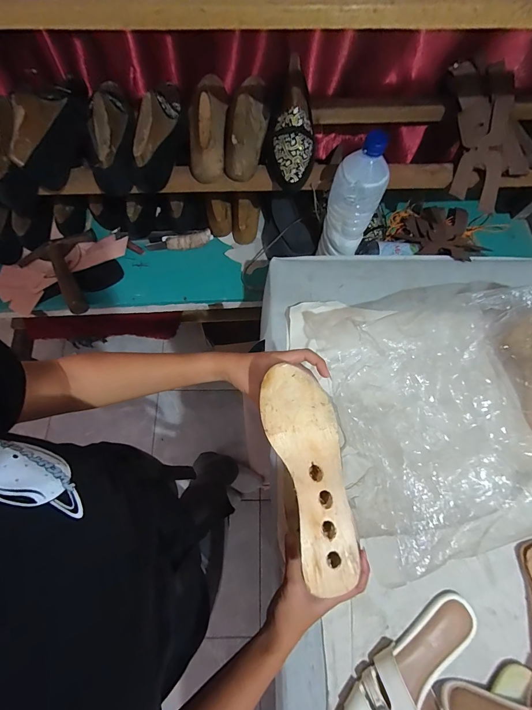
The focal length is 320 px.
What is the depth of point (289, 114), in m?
0.533
